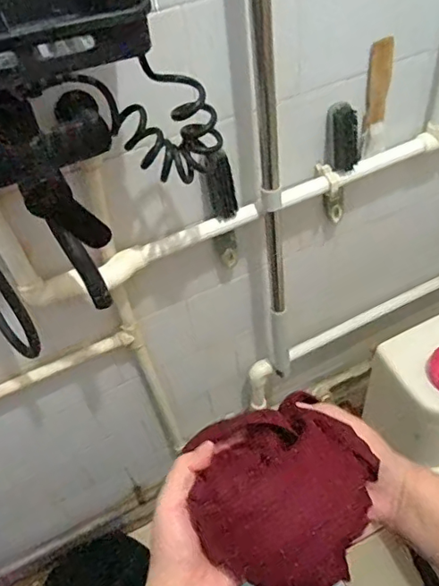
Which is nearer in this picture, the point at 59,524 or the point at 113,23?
the point at 113,23

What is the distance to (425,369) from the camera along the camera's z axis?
88.5cm

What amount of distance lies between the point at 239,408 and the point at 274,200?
586 mm

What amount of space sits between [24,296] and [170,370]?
374mm

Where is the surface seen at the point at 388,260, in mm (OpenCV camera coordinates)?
(375, -71, 1173)

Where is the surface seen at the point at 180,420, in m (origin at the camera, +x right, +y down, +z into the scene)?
(-0.083, 0.269, 1.129)

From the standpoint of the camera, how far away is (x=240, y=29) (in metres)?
0.65

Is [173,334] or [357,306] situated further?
[357,306]

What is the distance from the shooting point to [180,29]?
621 mm

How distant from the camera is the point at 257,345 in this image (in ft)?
3.55

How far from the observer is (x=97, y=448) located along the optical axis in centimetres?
111.6

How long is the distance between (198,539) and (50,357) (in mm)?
556

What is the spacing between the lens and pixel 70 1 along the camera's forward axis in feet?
1.55

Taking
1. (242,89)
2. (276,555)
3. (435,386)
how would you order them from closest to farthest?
(276,555) < (242,89) < (435,386)

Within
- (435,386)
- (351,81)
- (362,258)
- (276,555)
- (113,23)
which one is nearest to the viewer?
(276,555)

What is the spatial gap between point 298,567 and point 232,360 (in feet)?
2.37

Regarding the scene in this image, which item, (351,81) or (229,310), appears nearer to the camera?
(351,81)

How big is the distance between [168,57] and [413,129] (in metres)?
0.46

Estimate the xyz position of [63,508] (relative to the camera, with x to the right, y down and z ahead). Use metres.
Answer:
(-0.341, 0.474, 1.175)

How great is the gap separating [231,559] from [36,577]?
1.17 meters

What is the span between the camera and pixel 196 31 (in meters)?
0.63

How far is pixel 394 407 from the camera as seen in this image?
3.716 ft

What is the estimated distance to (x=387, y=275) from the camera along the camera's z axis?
3.911 ft
